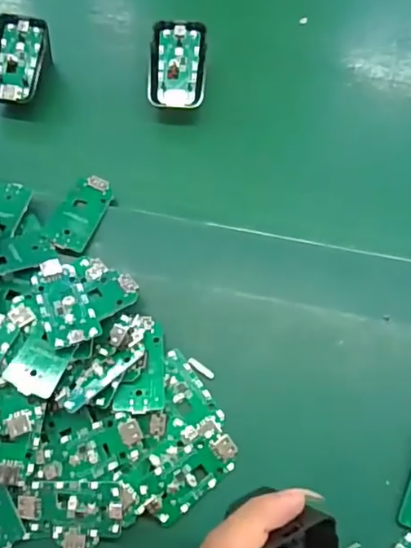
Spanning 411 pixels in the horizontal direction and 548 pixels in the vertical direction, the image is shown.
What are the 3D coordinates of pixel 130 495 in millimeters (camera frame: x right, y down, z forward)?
(-46, 135, 324)

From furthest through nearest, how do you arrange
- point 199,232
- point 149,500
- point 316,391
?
point 199,232 > point 316,391 > point 149,500

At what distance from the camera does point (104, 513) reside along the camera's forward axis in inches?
12.52

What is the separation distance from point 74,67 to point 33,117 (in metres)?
0.063

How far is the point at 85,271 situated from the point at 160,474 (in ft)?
0.460

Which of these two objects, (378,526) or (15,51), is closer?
(378,526)

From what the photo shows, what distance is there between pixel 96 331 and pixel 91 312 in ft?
0.047

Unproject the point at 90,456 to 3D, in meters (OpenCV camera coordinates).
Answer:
(-0.071, 0.112, 0.327)

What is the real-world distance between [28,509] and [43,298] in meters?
0.130

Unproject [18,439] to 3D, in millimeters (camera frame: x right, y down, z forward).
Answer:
(-115, 102, 326)

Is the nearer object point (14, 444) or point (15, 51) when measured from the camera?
point (14, 444)

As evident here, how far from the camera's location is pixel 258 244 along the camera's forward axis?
39.8 cm

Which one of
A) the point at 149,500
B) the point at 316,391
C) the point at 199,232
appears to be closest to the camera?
the point at 149,500

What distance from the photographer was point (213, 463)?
1.095 ft

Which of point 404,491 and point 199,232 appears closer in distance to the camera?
point 404,491

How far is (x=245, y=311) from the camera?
38.0 cm

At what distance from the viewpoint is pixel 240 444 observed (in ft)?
1.126

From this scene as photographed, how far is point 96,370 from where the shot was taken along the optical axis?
13.01 inches

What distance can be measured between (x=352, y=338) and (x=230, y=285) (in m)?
0.092

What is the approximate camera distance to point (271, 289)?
1.264ft

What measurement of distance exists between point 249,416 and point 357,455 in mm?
72

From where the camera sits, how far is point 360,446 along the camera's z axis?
34.5 centimetres

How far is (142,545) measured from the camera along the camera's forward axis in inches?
12.68
